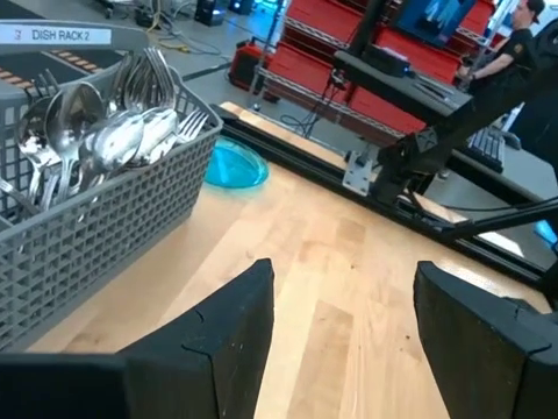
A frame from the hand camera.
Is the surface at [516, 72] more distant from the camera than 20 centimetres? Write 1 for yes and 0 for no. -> 1
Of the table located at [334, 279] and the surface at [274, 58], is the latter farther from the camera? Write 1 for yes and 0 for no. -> 1
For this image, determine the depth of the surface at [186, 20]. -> ~460.4 centimetres
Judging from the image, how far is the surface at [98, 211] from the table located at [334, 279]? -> ~30.6 centimetres
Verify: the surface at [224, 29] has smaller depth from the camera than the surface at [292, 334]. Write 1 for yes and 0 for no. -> 0
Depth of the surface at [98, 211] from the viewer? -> ~29.6 centimetres
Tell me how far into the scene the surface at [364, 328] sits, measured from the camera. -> ~44.3 centimetres
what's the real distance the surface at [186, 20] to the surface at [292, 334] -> ~495.5 centimetres
